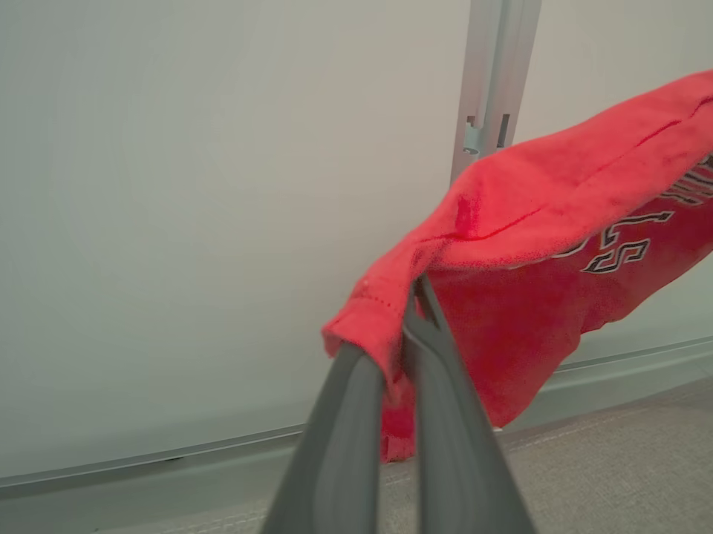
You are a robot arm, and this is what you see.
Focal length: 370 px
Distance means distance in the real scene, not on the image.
The distance of the point at x=127, y=261 from the point at x=78, y=40 is about 0.186 m.
Measured point to point, the point at x=441, y=185 and the metal post @ x=493, y=90 are 0.099 m apart.
The depth at the metal post @ x=493, y=90 is 0.320 m.
The point at x=294, y=326 and the point at x=166, y=457 are 0.275 m apart.
From the lens, the point at x=441, y=185 is about 0.361 m away.
